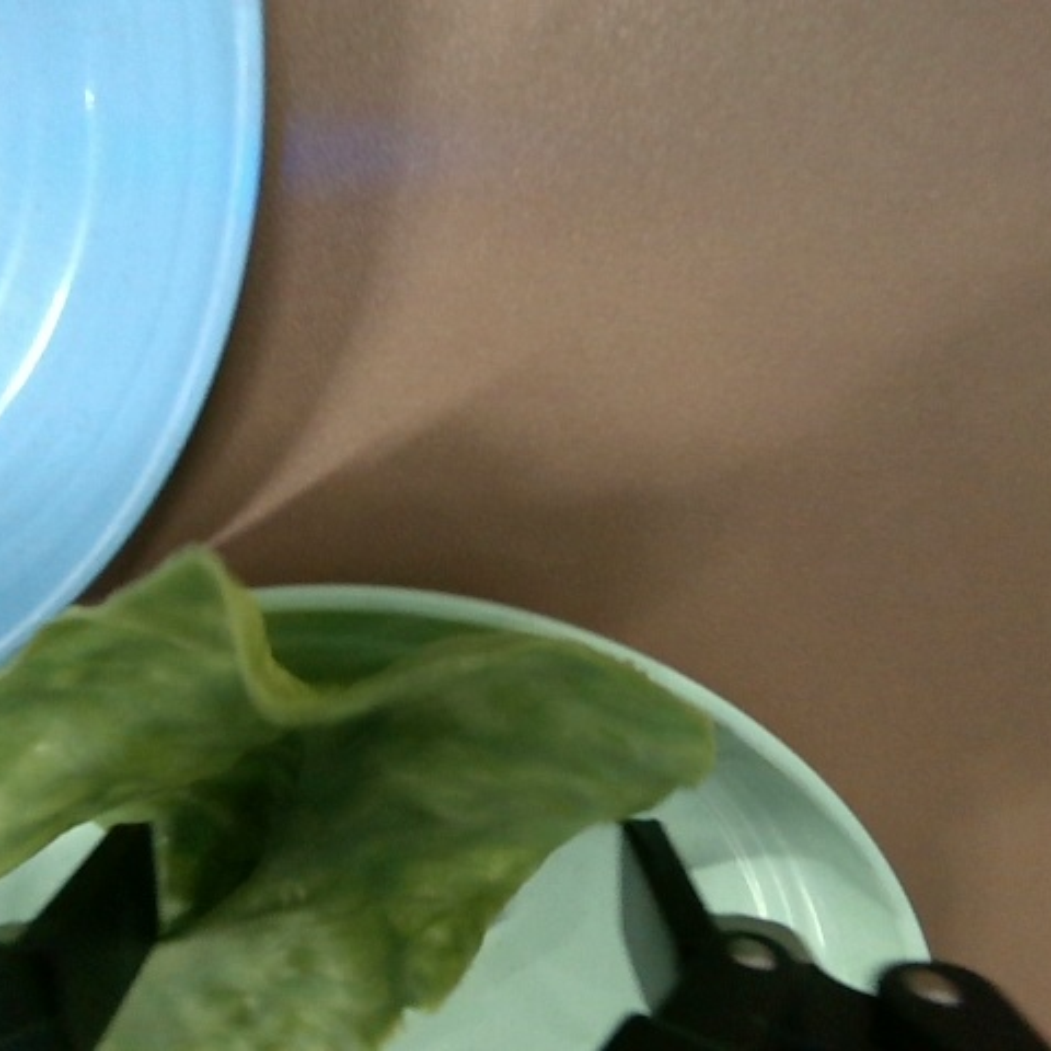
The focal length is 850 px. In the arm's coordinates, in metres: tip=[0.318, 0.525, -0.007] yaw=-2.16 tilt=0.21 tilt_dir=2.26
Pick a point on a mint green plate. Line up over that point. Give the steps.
Mint green plate: at (769, 844)
Spot straight below the gripper: (389, 837)
Offset right in the image ≈ 0.064 m
Offset up in the image ≈ 0.016 m
Image right, in the arm's axes = (cos(yaw), sin(yaw)) = (cos(-2.16), sin(-2.16)) = (-0.556, -0.831)
Image up, in the arm's axes = (-sin(yaw), cos(yaw)) = (0.831, -0.556)
Move = offset right × image right + offset up × image up = 0.064 × (-0.556, -0.831) + 0.016 × (0.831, -0.556) = (-0.022, -0.062) m
Target = tip + move = (0.318, 0.525) + (-0.022, -0.062) = (0.296, 0.463) m
Length of the move = √((-0.022)² + (-0.062)²) = 0.066 m
Lined up before moving (within 0.02 m)? 0.066 ≥ 0.02, so no
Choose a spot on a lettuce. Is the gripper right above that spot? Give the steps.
Lettuce: at (314, 822)
Spot straight below the gripper: (389, 837)
Offset right in the image ≈ -0.007 m
Offset up in the image ≈ 0.027 m
Image right, in the arm's axes = (cos(yaw), sin(yaw)) = (cos(-2.16), sin(-2.16)) = (-0.556, -0.831)
Image up, in the arm's axes = (-sin(yaw), cos(yaw)) = (0.831, -0.556)
Move = offset right × image right + offset up × image up = -0.007 × (-0.556, -0.831) + 0.027 × (0.831, -0.556) = (0.026, -0.009) m
Target = tip + move = (0.318, 0.525) + (0.026, -0.009) = (0.344, 0.516) m
Length of the move = √(0.026² + (-0.009)²) = 0.028 m
Lined up (within 0.02 m)? 0.028 ≥ 0.02, so no
